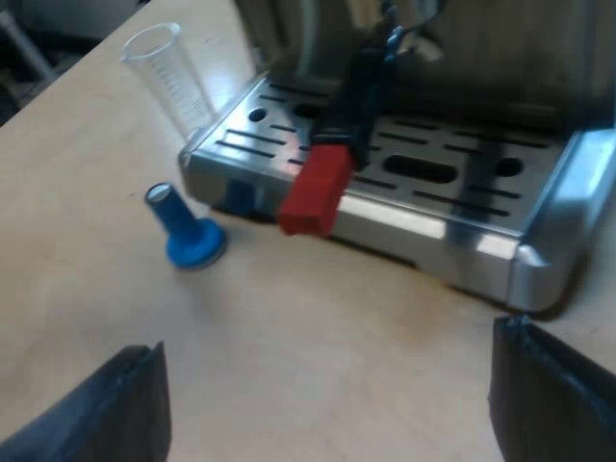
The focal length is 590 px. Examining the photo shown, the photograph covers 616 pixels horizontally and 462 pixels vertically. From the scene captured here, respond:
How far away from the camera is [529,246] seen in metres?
0.344

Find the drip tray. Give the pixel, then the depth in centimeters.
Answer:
[539, 260], 34.0 centimeters

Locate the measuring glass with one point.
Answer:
(168,77)

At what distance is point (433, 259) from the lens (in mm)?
386

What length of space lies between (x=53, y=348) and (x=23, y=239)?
0.524 feet

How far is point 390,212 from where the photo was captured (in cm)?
39.4

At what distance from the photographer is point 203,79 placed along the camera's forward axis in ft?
2.254

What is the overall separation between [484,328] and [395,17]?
0.200 m

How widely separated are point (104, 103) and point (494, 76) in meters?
0.488

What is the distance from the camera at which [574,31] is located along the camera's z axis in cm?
36.0

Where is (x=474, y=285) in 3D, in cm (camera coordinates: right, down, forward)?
(10.1, 2.8, 37.8)

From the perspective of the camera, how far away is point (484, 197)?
375mm

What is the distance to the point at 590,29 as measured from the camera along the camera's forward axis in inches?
13.91

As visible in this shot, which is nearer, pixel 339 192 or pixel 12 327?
pixel 339 192

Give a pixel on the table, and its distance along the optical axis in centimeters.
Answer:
[318, 328], 41.5 centimeters

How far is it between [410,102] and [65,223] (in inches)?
13.84

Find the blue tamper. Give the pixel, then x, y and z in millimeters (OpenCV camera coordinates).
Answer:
(185,231), at (-105, -8, 470)

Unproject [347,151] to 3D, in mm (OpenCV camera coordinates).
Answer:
(15, -44, 286)

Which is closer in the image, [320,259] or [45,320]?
[320,259]

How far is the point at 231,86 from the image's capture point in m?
0.660
